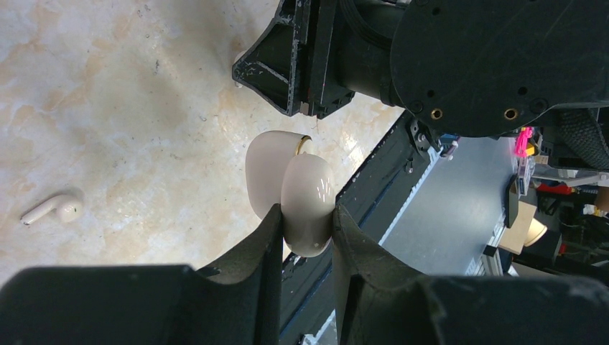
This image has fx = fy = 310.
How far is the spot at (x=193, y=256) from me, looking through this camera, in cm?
approx. 27.7 cm
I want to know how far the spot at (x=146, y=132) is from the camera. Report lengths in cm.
approx. 23.6 cm
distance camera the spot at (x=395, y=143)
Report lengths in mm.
approx. 454 mm
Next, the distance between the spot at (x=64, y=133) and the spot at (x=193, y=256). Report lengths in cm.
approx. 13.8 cm
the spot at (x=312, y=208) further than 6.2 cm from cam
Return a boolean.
true
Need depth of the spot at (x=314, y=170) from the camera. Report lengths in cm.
approx. 12.4 cm
